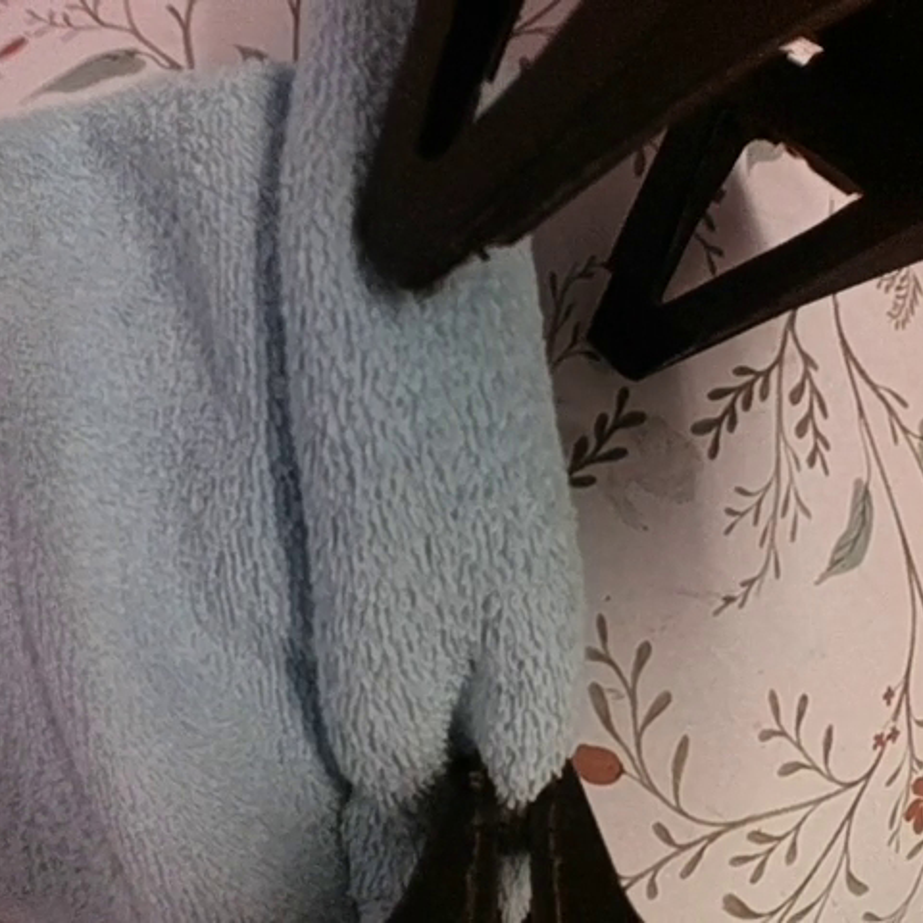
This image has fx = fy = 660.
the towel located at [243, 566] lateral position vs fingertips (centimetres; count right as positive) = -4.2
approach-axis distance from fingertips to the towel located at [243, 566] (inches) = 0.6
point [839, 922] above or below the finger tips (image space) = below
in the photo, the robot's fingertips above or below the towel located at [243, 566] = below
